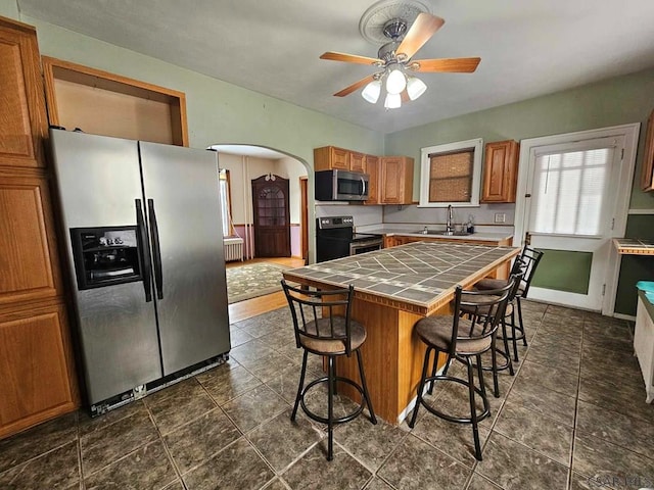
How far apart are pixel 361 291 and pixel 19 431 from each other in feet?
7.42

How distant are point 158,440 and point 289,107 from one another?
366 cm

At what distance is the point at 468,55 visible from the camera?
251cm

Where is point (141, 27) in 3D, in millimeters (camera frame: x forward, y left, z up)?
(2080, 1420, 1670)

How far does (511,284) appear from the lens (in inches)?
57.6

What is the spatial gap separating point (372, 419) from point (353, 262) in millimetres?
1051

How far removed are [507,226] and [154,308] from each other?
451 centimetres

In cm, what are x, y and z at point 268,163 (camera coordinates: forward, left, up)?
(773, 167, 231)

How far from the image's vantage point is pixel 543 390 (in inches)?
77.0

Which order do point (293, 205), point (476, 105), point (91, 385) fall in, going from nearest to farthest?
point (91, 385) → point (476, 105) → point (293, 205)

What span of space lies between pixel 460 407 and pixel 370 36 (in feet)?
9.32

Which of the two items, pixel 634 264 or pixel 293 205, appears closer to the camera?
pixel 634 264

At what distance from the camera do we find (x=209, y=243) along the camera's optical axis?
7.31 ft

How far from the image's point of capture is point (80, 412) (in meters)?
1.85

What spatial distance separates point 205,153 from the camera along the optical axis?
217 cm

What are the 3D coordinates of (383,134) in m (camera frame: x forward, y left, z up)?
(5.27, -1.10, 2.15)

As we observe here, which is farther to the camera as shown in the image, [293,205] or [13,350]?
[293,205]

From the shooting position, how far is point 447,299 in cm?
133

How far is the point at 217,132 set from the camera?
295cm

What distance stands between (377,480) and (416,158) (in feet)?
15.3

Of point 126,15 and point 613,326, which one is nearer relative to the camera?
point 126,15

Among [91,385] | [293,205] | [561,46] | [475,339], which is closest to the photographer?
[475,339]

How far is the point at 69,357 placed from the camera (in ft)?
5.85
